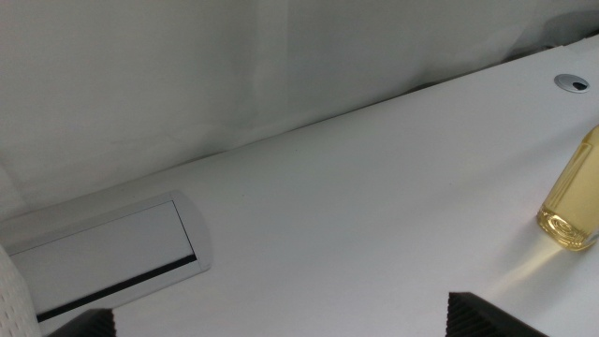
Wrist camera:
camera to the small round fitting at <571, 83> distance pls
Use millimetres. 620
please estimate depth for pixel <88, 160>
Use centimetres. 44.8
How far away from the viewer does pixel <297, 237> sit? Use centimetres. 46.7
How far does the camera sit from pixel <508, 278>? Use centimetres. 42.4
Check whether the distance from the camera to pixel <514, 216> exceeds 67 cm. no
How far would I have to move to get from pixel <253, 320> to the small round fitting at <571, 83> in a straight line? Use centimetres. 55.8
